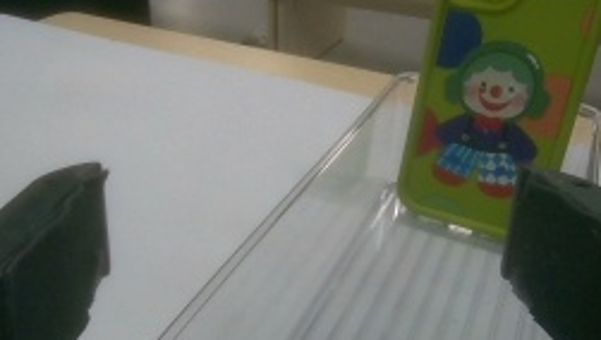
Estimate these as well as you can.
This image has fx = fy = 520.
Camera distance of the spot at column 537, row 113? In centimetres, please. ~25.9 centimetres
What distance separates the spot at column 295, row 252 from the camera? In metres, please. ~0.281 metres
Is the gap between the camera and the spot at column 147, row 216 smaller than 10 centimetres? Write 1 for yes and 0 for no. 0
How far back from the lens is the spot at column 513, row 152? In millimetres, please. ~268 millimetres
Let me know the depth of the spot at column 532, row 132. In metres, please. ~0.262 metres
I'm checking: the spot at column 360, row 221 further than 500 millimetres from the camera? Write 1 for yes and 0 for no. 0
